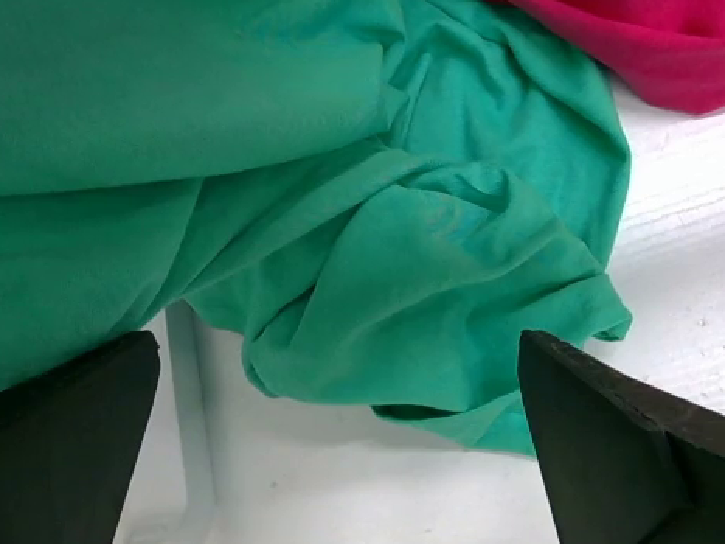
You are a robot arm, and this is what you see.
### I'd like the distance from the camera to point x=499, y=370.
approximately 20.5 cm

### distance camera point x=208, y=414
approximately 26.4 cm

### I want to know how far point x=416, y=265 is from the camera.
approximately 19.0 cm

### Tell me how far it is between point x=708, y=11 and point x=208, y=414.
approximately 24.3 cm

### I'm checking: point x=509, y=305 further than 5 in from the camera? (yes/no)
yes

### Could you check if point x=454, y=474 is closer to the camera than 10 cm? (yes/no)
no

